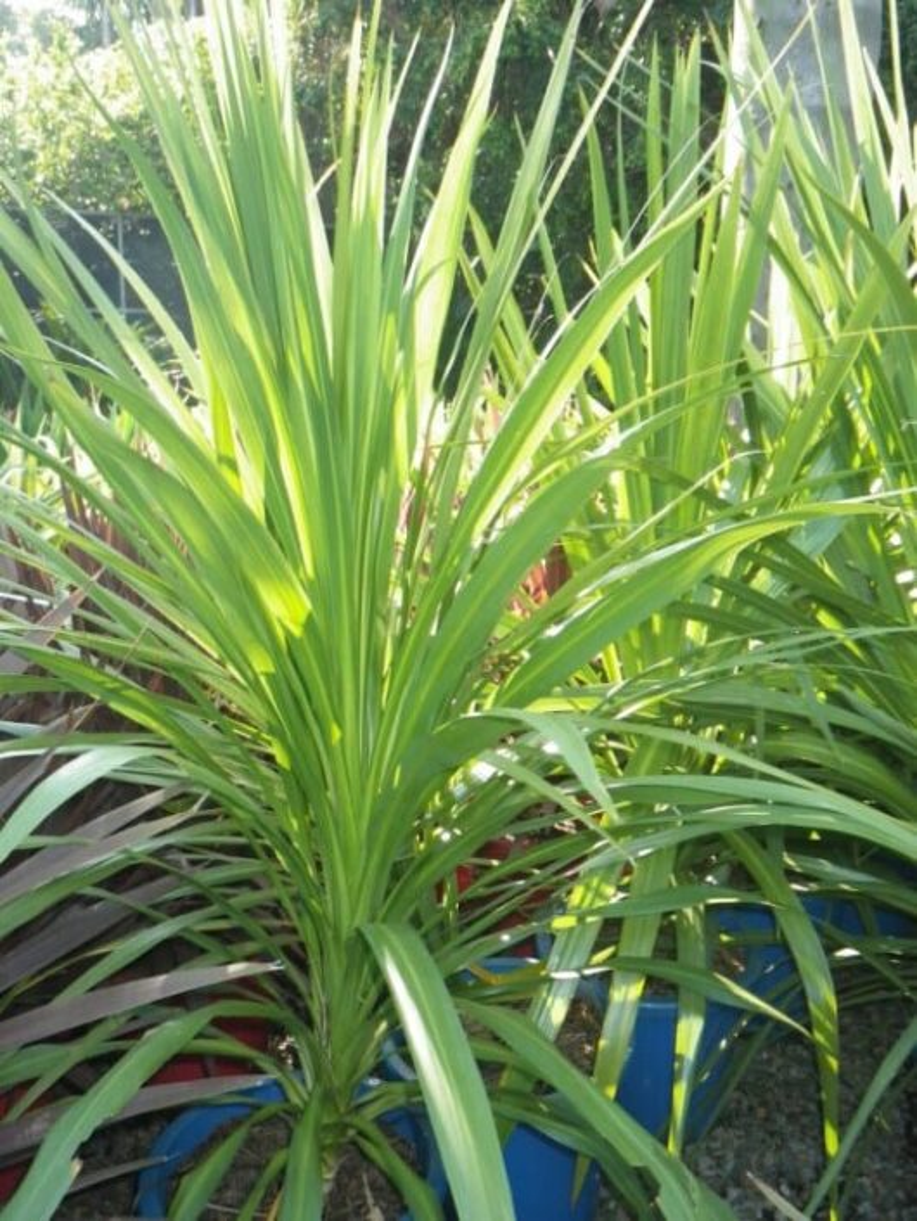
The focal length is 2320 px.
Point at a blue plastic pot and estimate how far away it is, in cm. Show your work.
Pixel: (229, 1112)
Endpoints: (149, 1154), (429, 1137)
Size in the image = √((429 − 149)² + (1154 − 1137)²) = 281 px
Actual size ≈ 26.0 cm
Depth = focal length × actual size / size in the image = 2320 × 26.0 / 281 = 214.7 cm
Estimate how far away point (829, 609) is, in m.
2.26
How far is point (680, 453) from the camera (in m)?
2.32
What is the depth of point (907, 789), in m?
2.21
